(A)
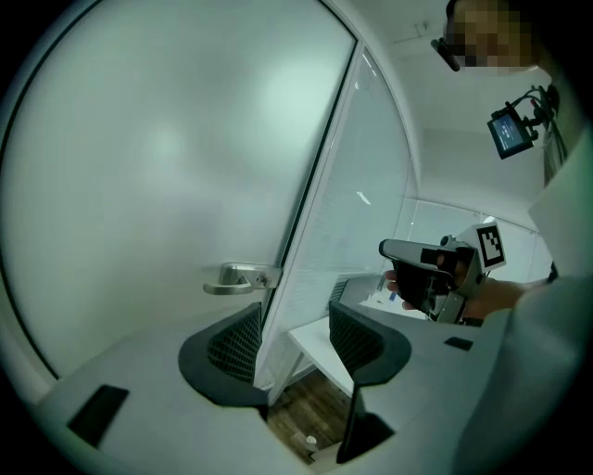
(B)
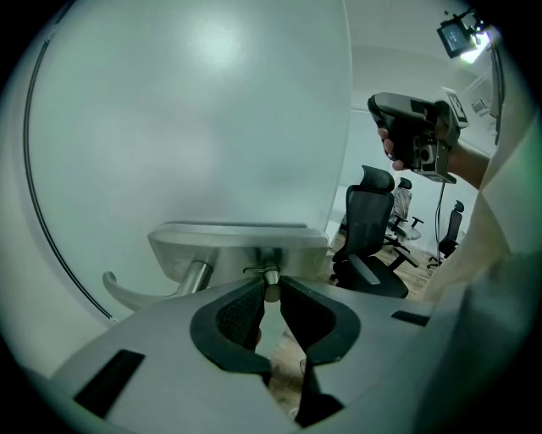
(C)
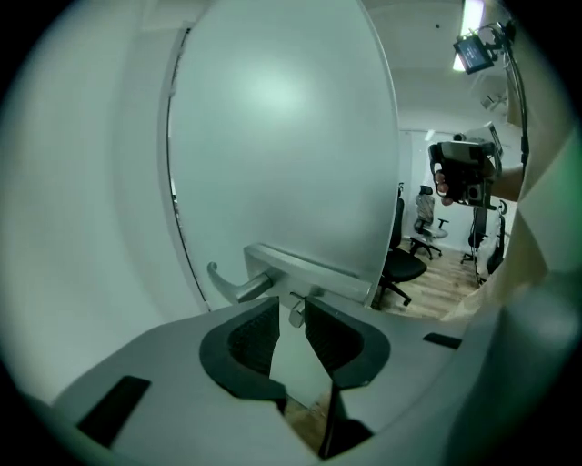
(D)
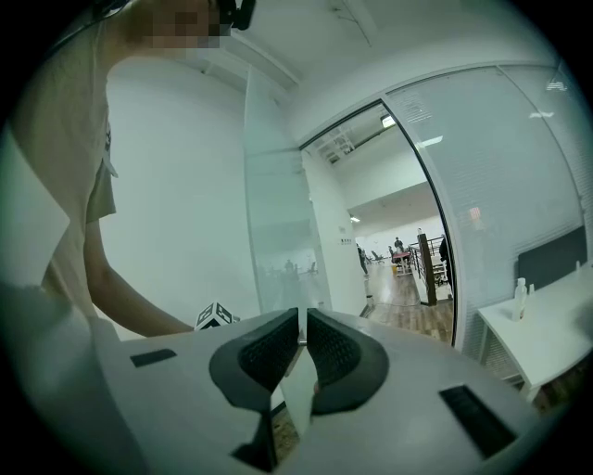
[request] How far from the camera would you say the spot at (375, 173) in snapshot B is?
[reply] 67.7 cm.
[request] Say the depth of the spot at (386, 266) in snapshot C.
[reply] 103.5 cm.
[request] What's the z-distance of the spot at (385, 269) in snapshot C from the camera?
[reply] 100.8 cm.
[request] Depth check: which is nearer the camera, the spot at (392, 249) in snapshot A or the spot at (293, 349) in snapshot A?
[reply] The spot at (392, 249) in snapshot A.
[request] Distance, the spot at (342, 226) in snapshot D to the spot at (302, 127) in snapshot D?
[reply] 169.0 cm.
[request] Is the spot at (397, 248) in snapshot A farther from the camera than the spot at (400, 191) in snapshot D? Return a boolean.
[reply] False
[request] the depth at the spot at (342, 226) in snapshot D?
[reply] 240.0 cm.
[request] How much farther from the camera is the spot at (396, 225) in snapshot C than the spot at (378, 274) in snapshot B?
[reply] 47.3 cm.
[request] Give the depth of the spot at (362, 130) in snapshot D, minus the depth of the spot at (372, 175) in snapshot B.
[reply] 146.4 cm.
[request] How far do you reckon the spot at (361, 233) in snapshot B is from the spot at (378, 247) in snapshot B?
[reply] 27.7 cm.
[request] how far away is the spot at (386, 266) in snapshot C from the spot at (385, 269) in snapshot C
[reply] 4.5 cm.
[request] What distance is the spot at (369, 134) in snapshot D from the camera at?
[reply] 223.5 cm.
